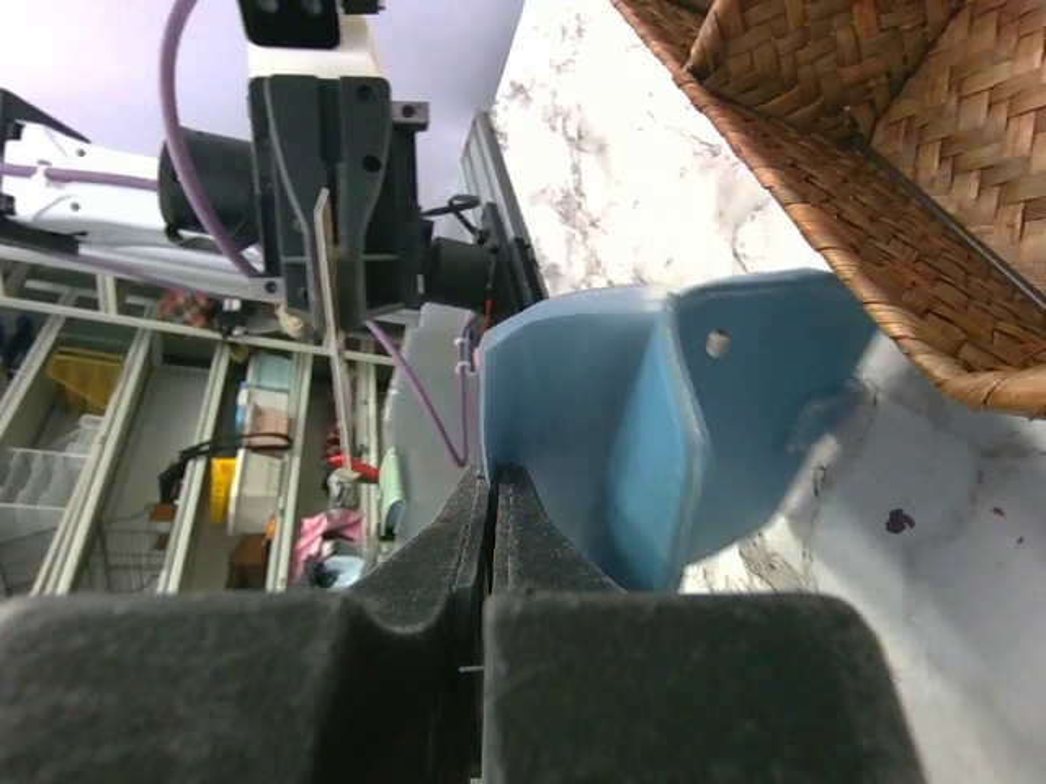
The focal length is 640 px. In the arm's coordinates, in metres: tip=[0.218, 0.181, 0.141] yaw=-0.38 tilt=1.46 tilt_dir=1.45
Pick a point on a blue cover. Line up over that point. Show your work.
Blue cover: at (662, 448)
Where the gripper would land: (899, 525)
Gap right in the picture ≈ 0.044 m (measured parallel to the ground, though from here the point appears left of the landing spot)
Gap up in the picture ≈ -0.005 m (measured parallel to the ground, though from here the point appears above the landing spot)
Picture right, in the arm's axes = (cos(yaw), sin(yaw)) = (cos(-0.38), sin(-0.38)) = (0.929, -0.371)
Picture up, in the arm's axes = (-sin(yaw), cos(yaw)) = (0.371, 0.929)
Move = gap right × picture right + gap up × picture up = 0.044 × (0.929, -0.371) + (-0.005) × (0.371, 0.929) = (0.039, -0.021) m
New position = tip + move = (0.218, 0.181) + (0.039, -0.021) = (0.257, 0.160) m
Length of the move = √(0.039² + (-0.021)²) = 0.044 m
Already lined up (within 0.02 m)? 0.044 ≥ 0.02, so no
